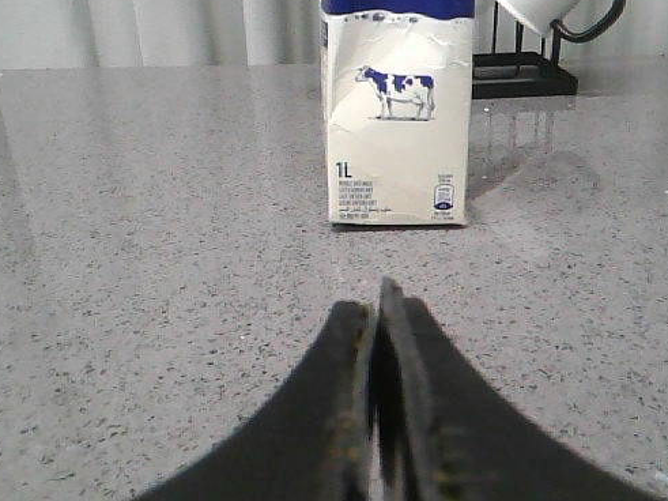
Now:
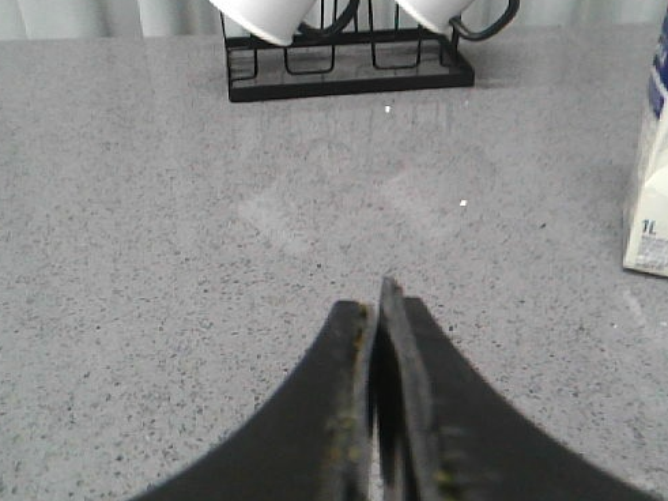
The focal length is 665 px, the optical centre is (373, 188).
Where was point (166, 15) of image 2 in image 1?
[270, 46]
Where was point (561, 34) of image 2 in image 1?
[666, 60]
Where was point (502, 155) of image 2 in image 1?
[612, 142]
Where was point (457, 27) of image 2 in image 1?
[559, 29]
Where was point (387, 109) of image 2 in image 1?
[485, 110]
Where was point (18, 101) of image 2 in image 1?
[131, 107]
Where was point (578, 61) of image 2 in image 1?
out of view
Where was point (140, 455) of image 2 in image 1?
[229, 353]
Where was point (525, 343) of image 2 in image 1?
[654, 283]
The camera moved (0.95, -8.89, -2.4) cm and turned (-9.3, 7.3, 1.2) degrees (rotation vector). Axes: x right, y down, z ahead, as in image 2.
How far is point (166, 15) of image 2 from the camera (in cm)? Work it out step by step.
Match in image 1: (270, 46)
Lens distortion: small
Without the rotation = (270, 46) rotated by (9.3, -7.3, -1.2) degrees = (169, -75)
Disparity in y = -75 − 15 = -90 px
Pixels from centre = -75 − 188 = -263 px
Depth = (focal length × move down − pixels from centre × move ahead) / disparity = (665 × (-8.89) − (-263) × (-2.4)) / (-90) = (-5911.85 − 631.2) / (-90) = -6543.05 / (-90) = 72.7 cm
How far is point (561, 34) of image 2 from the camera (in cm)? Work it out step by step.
Match in image 1: (666, 60)
Lens distortion: small
Without the rotation = (666, 60) rotated by (9.3, -7.3, -1.2) degrees = (576, -53)
Disparity in y = -53 − 34 = -87 px
Pixels from centre = -53 − 188 = -241 px
Depth = (focal length × move down − pixels from centre × move ahead) / disparity = (665 × (-8.89) − (-241) × (-2.4)) / (-87) = (-5911.85 − 578.4) / (-87) = -6490.25 / (-87) = 74.6 cm
